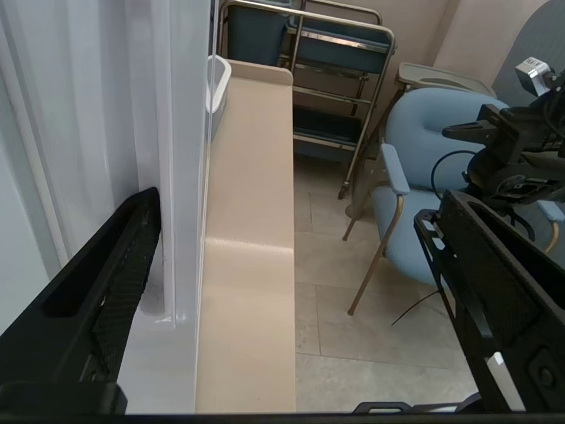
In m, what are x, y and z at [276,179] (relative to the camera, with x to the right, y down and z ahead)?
(-0.010, -0.048, 0.567)

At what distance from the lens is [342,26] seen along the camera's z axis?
5.705 feet

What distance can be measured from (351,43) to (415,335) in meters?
1.303

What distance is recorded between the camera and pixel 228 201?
0.503 meters

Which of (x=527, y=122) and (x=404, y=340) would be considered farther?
(x=404, y=340)

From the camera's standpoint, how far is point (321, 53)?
1786 millimetres

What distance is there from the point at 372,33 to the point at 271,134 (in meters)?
1.328

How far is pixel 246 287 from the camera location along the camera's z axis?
39.7cm

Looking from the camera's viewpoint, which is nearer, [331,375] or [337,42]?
[331,375]

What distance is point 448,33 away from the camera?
2057mm

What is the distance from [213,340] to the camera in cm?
34.0

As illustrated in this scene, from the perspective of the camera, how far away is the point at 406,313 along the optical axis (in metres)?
1.692

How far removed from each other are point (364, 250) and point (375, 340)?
508 millimetres

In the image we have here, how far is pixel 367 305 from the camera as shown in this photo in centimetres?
166.8

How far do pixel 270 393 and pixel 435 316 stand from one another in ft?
5.218

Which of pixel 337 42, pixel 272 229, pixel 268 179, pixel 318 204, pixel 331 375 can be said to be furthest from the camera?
pixel 318 204

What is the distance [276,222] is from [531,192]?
15.68 inches

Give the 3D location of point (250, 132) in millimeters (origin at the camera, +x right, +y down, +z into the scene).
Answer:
(-57, -138, 666)

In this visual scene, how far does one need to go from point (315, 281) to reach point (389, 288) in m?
0.360

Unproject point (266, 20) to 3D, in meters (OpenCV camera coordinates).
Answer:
(-0.070, -0.820, 1.643)

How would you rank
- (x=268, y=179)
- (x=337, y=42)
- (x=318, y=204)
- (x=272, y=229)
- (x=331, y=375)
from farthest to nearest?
(x=318, y=204)
(x=337, y=42)
(x=331, y=375)
(x=268, y=179)
(x=272, y=229)

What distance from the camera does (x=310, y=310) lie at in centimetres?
157.9

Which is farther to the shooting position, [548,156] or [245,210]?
[548,156]
